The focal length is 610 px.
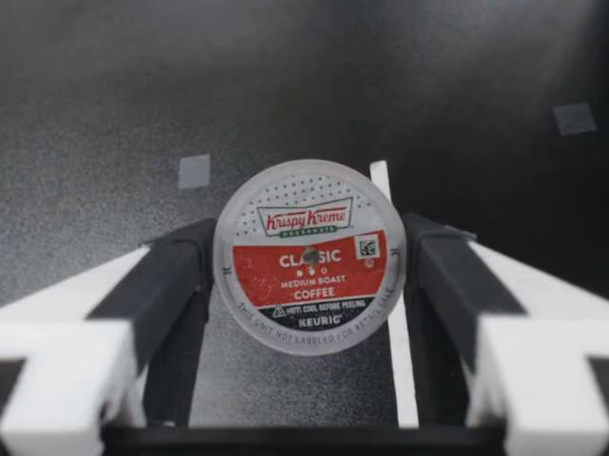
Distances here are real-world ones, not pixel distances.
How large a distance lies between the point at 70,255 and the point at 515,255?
240mm

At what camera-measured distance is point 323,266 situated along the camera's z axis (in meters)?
0.118

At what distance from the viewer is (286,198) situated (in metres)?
0.119

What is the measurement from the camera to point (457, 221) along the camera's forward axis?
0.313 metres

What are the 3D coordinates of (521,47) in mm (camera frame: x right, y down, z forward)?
(129, -112, 356)

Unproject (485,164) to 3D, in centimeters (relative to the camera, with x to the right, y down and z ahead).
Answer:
(9.9, -3.9, 32.5)

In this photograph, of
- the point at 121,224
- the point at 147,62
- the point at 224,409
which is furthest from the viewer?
the point at 147,62

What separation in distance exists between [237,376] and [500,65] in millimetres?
231

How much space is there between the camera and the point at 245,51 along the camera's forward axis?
15.36 inches

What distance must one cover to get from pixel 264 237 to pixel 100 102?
31.2cm

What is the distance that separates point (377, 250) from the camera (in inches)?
4.64

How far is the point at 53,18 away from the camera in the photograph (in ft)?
1.431

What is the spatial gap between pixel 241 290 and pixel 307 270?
1.4cm

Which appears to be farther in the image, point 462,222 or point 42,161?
point 42,161

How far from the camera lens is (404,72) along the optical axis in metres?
0.361

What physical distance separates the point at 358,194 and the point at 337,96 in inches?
10.05

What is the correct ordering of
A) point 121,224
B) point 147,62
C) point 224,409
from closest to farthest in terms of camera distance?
1. point 224,409
2. point 121,224
3. point 147,62

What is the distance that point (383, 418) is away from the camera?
27.7 centimetres

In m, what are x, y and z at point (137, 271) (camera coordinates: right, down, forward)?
(-0.024, 0.005, 0.089)

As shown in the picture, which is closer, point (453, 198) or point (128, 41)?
point (453, 198)

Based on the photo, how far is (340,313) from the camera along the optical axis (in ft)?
0.388

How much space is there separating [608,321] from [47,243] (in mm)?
334
